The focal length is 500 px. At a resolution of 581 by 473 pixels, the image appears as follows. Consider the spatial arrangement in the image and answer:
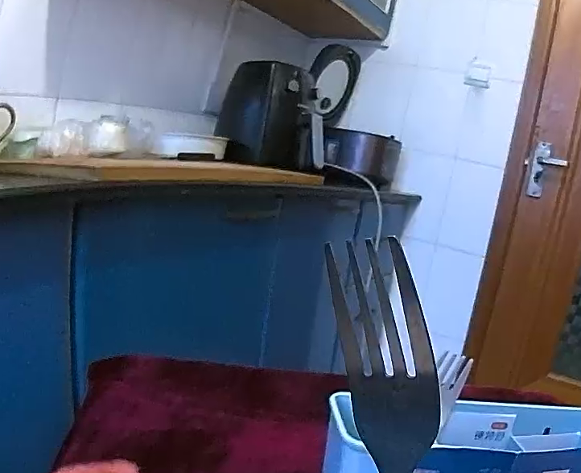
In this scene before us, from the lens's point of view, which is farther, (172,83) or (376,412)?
(172,83)

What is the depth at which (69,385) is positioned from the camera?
1.946 ft

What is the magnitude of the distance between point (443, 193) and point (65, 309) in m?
1.286

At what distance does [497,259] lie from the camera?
1471 millimetres

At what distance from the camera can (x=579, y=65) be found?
131.2 centimetres

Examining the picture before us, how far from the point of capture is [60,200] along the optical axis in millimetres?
548

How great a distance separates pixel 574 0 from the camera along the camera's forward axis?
130.6 cm

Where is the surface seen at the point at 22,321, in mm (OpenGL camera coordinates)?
(-321, -77, -523)

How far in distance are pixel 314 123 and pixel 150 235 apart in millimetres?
652

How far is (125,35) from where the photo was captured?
112.9cm

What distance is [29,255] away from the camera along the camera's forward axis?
20.57 inches

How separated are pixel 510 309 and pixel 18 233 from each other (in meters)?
1.393

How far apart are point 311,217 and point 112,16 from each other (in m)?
0.709

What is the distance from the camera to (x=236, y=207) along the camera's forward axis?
2.792 feet

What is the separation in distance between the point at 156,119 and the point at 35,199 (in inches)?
32.51

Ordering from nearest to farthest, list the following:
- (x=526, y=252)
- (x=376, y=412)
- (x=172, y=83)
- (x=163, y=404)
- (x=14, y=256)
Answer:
(x=376, y=412), (x=163, y=404), (x=14, y=256), (x=172, y=83), (x=526, y=252)

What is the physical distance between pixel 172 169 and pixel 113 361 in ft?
0.896

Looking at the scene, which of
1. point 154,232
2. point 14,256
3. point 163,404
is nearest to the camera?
point 163,404

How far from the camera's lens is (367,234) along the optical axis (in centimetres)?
137.1

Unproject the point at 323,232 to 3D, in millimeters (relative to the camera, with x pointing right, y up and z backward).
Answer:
(76, 9, -1151)

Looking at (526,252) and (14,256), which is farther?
(526,252)

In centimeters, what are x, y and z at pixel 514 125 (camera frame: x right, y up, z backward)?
(67.3, 38.1, -143.4)
